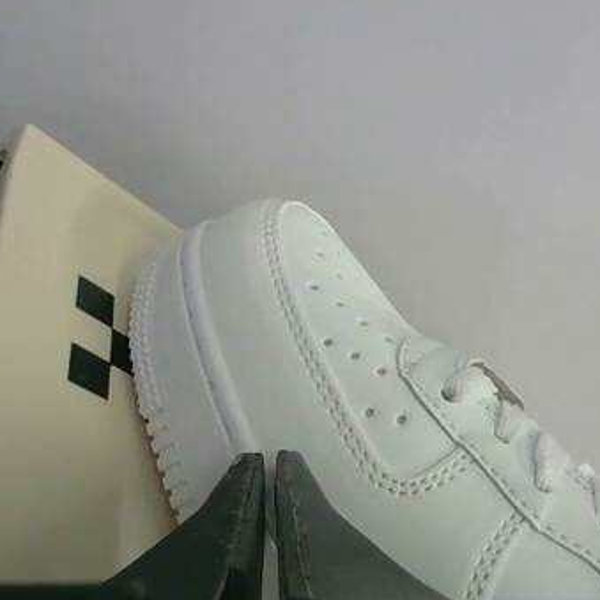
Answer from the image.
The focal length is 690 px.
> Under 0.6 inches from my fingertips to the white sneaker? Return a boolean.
False
